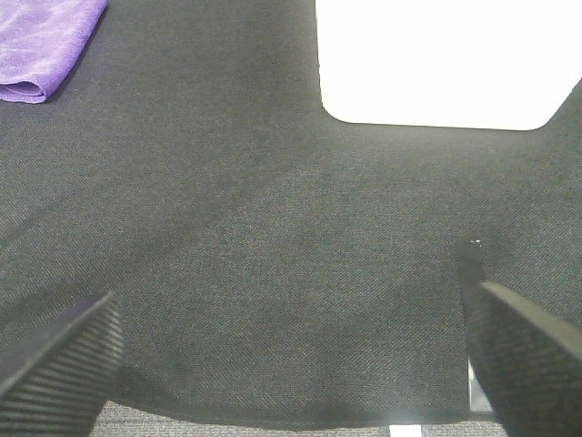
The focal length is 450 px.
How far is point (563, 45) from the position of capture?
1.093 feet

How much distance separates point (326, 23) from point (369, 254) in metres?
0.18

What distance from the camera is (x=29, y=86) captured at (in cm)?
46.6

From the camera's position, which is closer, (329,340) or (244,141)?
(329,340)

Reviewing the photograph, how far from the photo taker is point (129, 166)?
41.6 cm

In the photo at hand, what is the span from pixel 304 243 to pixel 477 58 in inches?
7.76

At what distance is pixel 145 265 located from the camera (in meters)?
0.36

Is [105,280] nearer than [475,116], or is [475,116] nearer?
[105,280]

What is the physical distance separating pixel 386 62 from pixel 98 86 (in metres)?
0.29

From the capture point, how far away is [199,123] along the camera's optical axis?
443mm

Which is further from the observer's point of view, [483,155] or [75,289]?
[483,155]

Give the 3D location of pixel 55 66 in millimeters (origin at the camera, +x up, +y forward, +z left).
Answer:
(142, 477, 245)

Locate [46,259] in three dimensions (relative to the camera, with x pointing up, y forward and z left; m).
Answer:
(-0.045, 0.365, 0.194)

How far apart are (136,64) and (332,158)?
240 mm

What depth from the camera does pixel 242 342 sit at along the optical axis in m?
0.33

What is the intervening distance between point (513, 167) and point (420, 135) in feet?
0.28

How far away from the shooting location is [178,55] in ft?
1.63

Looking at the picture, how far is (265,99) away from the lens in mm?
460

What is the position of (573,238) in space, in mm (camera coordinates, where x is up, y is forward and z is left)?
(-29, 365, -224)

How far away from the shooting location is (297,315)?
337 mm
